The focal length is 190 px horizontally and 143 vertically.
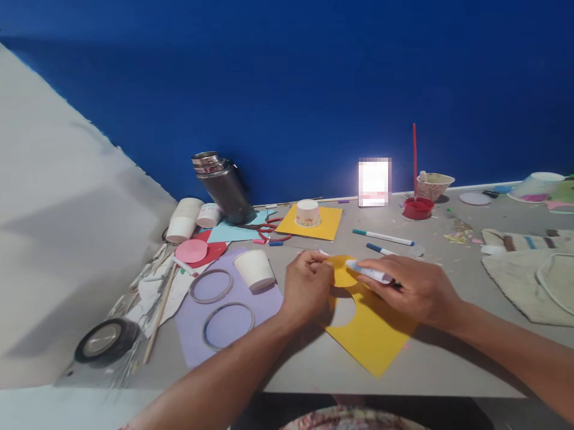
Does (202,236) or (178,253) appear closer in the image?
(178,253)

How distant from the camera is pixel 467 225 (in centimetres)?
40.0

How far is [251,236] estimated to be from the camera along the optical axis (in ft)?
1.61

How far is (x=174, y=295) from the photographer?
0.39 m

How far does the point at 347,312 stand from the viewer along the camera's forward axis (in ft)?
0.97

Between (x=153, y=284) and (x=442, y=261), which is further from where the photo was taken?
(x=153, y=284)

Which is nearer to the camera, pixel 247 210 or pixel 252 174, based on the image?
pixel 247 210

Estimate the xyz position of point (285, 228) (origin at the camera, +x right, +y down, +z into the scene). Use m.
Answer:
(-0.003, 0.047, 0.483)

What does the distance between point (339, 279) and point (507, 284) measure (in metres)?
0.27

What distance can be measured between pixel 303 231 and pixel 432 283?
0.30 m

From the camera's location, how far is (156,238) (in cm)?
52.1

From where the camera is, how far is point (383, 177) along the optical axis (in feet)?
1.54

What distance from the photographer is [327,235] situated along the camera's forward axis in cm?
44.2

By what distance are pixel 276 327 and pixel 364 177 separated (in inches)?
17.05

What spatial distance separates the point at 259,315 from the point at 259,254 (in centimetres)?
13.2

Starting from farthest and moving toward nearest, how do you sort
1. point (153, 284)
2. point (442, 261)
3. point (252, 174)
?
point (252, 174)
point (153, 284)
point (442, 261)

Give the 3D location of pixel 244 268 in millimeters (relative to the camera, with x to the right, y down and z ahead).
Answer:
(-77, 132, 359)

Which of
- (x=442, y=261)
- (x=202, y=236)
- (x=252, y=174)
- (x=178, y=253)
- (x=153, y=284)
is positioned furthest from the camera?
(x=252, y=174)

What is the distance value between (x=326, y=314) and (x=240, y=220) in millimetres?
364

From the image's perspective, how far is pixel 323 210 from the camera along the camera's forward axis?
532mm

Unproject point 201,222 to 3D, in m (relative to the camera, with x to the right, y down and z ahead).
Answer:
(-0.230, 0.026, 0.529)

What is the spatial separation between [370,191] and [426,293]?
33.7cm

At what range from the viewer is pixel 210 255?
0.46m
